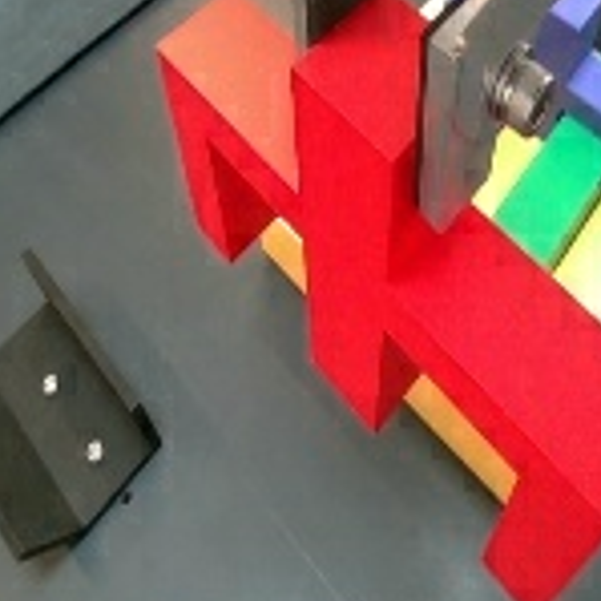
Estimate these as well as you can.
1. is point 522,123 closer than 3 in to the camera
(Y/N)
N
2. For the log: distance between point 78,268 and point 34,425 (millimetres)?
92
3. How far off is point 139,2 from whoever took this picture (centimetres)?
56.3
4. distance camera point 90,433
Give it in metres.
0.409
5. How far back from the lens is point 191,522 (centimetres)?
38.5
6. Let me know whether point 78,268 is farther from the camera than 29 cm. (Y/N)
Y
